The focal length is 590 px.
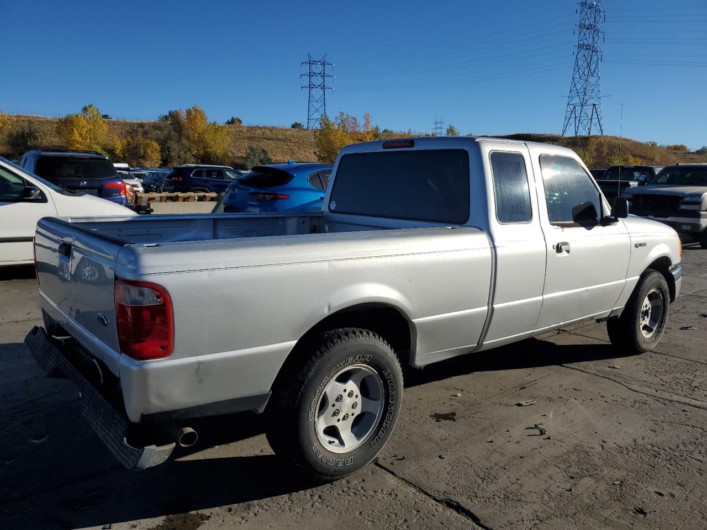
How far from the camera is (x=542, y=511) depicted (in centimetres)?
304

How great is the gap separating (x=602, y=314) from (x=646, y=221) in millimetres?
1137

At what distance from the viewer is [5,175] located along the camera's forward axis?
25.0 ft

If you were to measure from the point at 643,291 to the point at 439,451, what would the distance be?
9.37ft

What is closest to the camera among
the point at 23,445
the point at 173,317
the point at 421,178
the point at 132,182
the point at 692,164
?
the point at 173,317

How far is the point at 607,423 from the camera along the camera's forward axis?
162 inches

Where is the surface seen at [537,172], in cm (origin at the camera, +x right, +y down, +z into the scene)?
(137, -69, 439)

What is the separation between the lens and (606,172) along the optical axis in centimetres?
2039

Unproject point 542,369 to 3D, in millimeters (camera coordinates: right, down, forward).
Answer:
(1680, 925, 5246)

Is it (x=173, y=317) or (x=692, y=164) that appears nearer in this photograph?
(x=173, y=317)

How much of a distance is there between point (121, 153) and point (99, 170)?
60900 mm

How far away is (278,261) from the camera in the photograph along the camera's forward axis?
2.81 m

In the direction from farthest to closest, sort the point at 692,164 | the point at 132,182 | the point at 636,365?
the point at 132,182 > the point at 692,164 > the point at 636,365

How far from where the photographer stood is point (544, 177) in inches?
175

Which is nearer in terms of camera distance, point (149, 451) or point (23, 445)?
point (149, 451)

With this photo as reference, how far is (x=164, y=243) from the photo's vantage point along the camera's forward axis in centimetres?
272

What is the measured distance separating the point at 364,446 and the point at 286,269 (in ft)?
3.86

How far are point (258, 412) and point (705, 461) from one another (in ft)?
8.94

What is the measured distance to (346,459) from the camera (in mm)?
3217

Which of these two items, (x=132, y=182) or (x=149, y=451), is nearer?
(x=149, y=451)

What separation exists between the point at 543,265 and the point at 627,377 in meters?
1.61

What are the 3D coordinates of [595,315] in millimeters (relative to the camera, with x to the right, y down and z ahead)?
(2023, 422, 4934)

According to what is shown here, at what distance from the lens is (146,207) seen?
13.0 meters
